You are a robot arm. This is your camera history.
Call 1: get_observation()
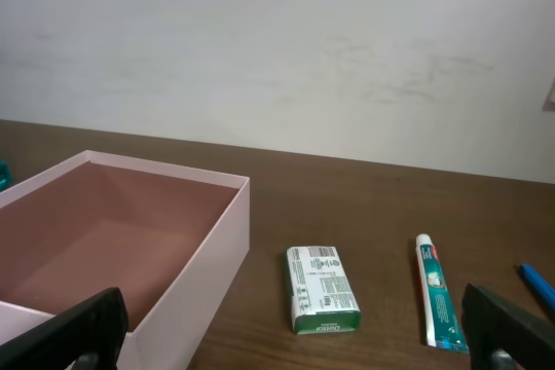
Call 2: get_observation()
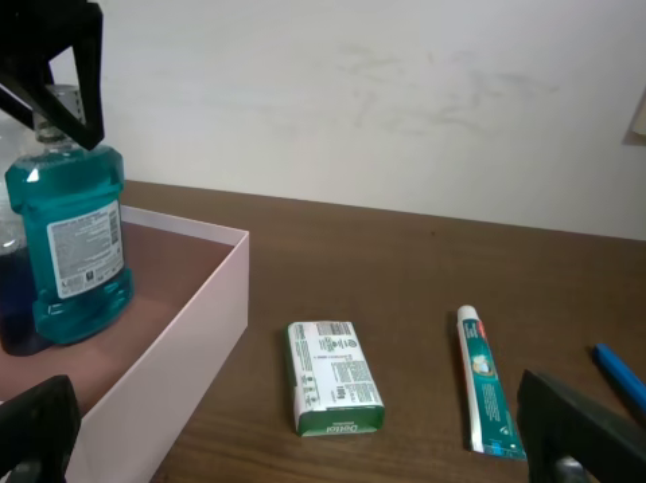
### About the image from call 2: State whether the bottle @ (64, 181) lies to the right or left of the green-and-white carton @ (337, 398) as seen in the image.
left

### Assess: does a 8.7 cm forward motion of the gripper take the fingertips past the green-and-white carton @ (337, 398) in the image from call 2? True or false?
False.

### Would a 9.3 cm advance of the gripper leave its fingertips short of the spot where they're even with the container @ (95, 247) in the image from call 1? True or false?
True.

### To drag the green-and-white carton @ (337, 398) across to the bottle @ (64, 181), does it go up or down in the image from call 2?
up

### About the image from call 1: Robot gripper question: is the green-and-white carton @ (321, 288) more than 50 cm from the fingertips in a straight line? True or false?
False.

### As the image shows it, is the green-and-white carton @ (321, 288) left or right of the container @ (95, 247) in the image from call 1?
right

